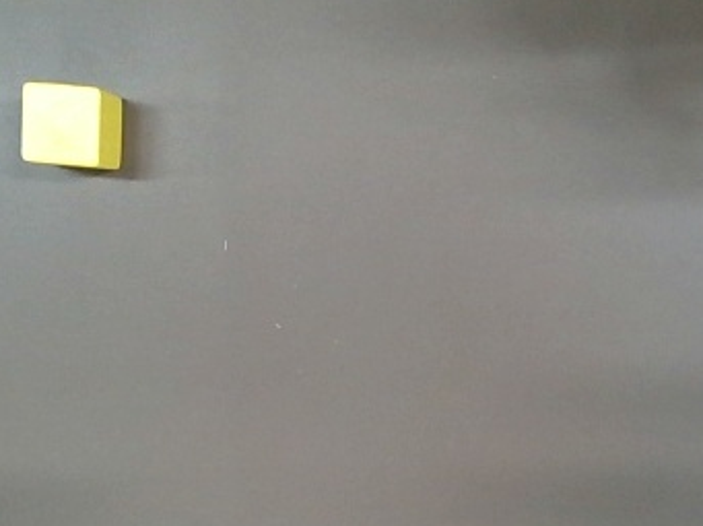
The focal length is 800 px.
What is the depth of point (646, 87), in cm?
54.4
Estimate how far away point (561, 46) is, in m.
0.540
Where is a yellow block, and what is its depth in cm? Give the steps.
Position in the image: (69, 122)
Endpoints: (24, 123), (120, 127)
Span in the image = √((120 - 24)² + (127 - 123)²) = 96 px
Physical span ≈ 6.0 cm
Depth = focal length · physical span / span in the image = 800 · 6.0 / 96 = 50.0 cm
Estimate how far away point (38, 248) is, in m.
0.562
